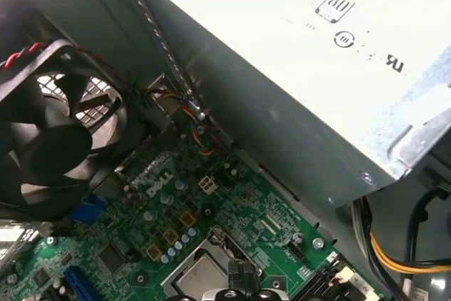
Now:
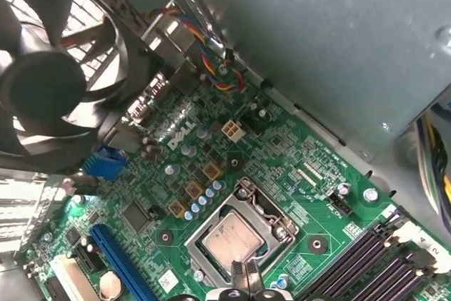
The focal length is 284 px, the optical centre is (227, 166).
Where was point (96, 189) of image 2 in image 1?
[70, 230]
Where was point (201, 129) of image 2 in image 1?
[179, 181]
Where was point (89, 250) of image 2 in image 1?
[62, 292]
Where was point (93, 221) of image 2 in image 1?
[66, 263]
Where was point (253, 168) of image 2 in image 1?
[223, 217]
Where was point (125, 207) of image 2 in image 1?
[101, 249]
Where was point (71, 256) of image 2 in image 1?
[40, 299]
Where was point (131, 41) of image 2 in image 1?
[133, 114]
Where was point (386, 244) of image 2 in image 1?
[330, 284]
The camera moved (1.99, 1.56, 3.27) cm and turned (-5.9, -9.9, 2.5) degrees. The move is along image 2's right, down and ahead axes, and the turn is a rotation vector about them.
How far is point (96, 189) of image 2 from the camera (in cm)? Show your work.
Match in image 1: (70, 230)
Lens distortion: small
With the camera's turn undone = (70, 230) rotated by (5.9, 9.9, -2.5) degrees = (133, 201)
Disparity in x = 133 - 96 = 37 px
Pixels from centre = 133 - 227 = -94 px
Depth = (focal length * move right - pixels from centre * move ahead) / disparity = (284 * 1.99 - (-94) * 3.27) / 37 = (565.16 - (-307.38)) / 37 = 872.54 / 37 = 23.6 cm
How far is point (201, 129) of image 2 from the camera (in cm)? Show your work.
Match in image 1: (179, 181)
Lens distortion: small
With the camera's turn undone = (179, 181) rotated by (5.9, 9.9, -2.5) degrees = (229, 153)
Disparity in x = 229 - 201 = 28 px
Pixels from centre = 229 - 227 = 2 px
Depth = (focal length * move right - pixels from centre * move ahead) / disparity = (284 * 1.99 - 2 * 3.27) / 28 = (565.16 - 6.54) / 28 = 558.62 / 28 = 20.0 cm
